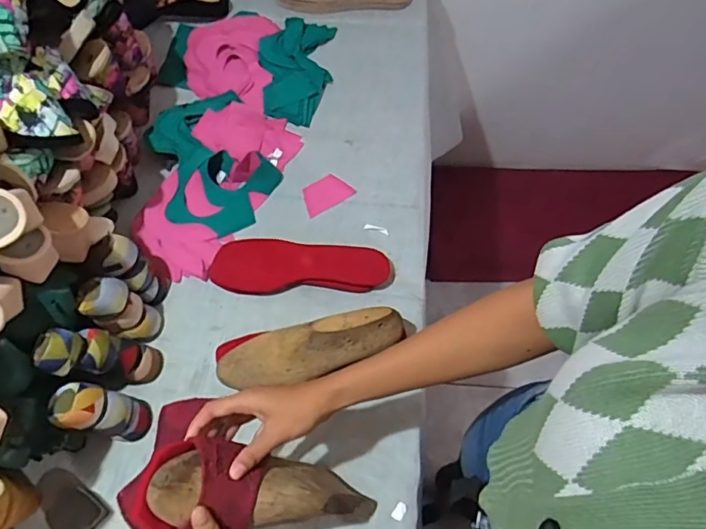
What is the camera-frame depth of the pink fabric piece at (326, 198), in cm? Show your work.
Edge pixels: (308, 213), (354, 188)
True size across the view ≈ 8.3 cm
Apparent size = √((354 − 308)² + (213 − 188)²) = 52 px
Focal length ≈ 530 px
Distance = focal length × true size ÷ apparent size = 530 × 8.3 ÷ 52 = 84.6 cm
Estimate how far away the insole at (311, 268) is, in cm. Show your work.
Edge pixels: (209, 266), (393, 267)
True size across the view ≈ 26.4 cm
Apparent size = √((393 − 209)² + (267 − 266)²) = 184 px
Distance = focal length × true size ÷ apparent size = 530 × 26.4 ÷ 184 = 76.0 cm
